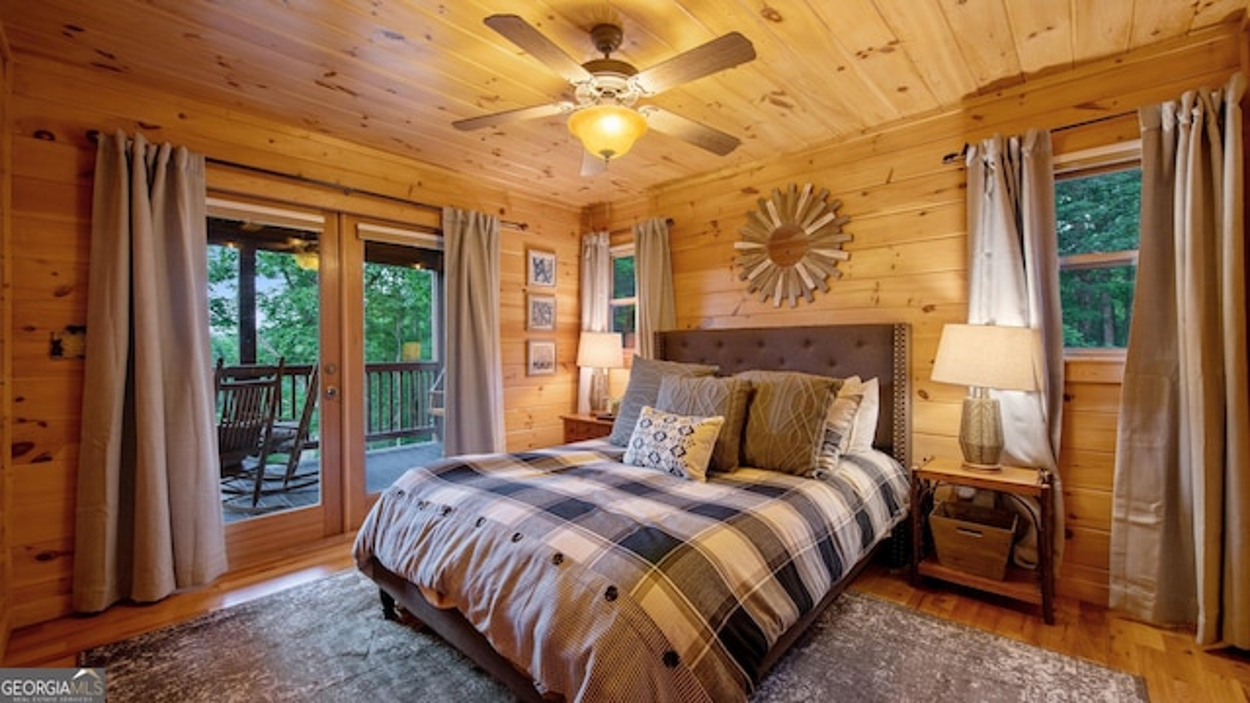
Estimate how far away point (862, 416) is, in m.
2.727
